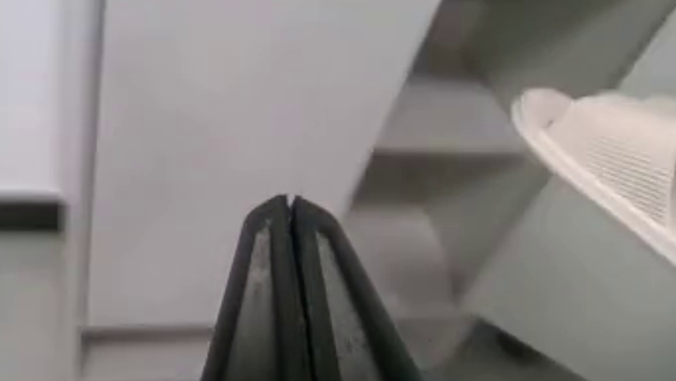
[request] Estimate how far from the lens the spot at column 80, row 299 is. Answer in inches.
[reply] 21 inches.
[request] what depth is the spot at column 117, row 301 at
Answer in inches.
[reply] 21 inches.
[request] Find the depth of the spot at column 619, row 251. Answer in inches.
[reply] 26 inches.
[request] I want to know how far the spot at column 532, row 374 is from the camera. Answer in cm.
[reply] 91 centimetres.
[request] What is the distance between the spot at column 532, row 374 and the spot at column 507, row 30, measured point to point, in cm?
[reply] 47 centimetres.
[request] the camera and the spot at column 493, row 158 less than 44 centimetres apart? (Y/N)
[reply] N.
